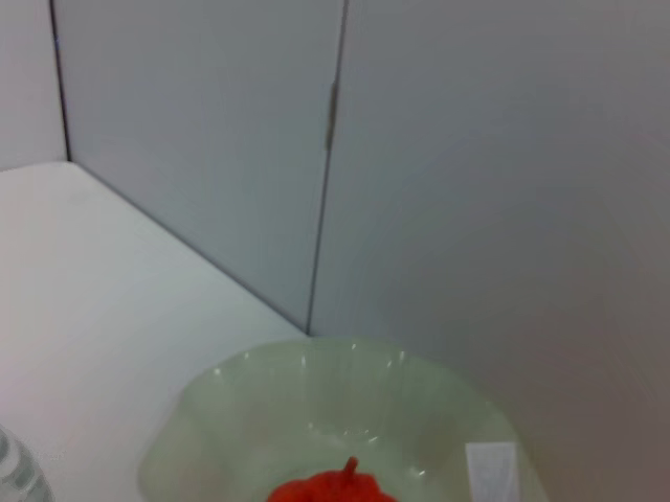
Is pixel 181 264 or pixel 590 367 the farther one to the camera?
pixel 181 264

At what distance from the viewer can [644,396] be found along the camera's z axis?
336 mm

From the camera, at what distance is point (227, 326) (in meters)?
0.523

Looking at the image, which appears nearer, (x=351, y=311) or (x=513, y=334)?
(x=513, y=334)

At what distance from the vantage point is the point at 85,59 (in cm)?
64.9

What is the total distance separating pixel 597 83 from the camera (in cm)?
30.3

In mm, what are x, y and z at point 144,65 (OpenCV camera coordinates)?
(-177, -168, 573)

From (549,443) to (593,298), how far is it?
0.105 meters

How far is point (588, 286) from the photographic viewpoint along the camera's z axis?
1.109 ft

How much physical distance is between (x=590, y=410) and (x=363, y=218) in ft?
0.611

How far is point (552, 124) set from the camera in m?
0.325

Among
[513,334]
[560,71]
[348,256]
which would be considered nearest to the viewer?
[560,71]

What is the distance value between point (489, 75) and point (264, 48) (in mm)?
185

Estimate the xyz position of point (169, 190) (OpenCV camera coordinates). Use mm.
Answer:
(-167, -59, 613)

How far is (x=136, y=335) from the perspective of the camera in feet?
1.640

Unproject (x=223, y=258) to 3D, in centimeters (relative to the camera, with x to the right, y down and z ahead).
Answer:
(-10.9, 0.6, 58.3)

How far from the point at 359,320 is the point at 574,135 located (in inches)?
8.57

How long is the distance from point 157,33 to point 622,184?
0.406 metres

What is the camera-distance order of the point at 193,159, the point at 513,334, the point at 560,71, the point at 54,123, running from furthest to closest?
1. the point at 54,123
2. the point at 193,159
3. the point at 513,334
4. the point at 560,71

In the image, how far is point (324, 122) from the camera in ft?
1.434

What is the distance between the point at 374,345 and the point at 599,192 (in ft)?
0.595

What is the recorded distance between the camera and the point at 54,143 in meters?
0.729

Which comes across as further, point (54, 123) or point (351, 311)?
point (54, 123)
